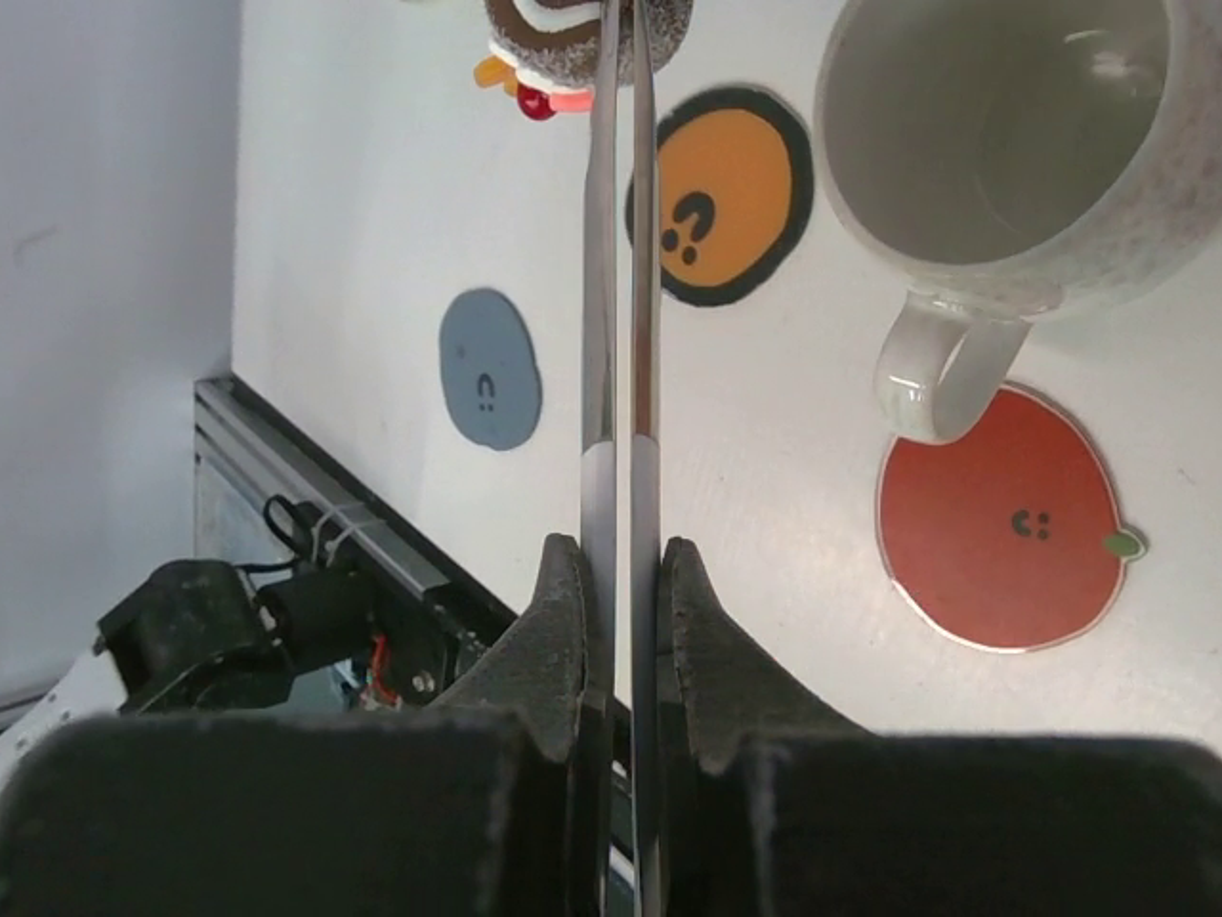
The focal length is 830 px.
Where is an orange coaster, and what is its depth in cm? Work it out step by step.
Position in the image: (1007, 543)
Edge pixels: (898, 586), (1107, 474)
Size in the image = sqrt((1107 - 898)^2 + (586 - 474)^2) = 237 px
Physical size ≈ 7.9 cm
Depth = focal length * physical size / size in the image = 830 * 7.9 / 237 = 27.7 cm
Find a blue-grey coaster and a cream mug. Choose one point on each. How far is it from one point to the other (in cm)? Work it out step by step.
Blue-grey coaster: pixel (489, 371), depth ≈ 43.9 cm
Cream mug: pixel (1041, 128), depth ≈ 23.6 cm
Gap in the image plane ≈ 20.3 cm
Depth gap = 43.9 - 23.6 = 20.3 cm
Straight-line distance = sqrt(gap in the image plane^2 + depth gap^2) = sqrt(20.3^2 + 20.3^2) = 28.7 cm
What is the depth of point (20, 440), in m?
0.649
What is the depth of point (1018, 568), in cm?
26.5
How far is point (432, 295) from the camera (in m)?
0.465
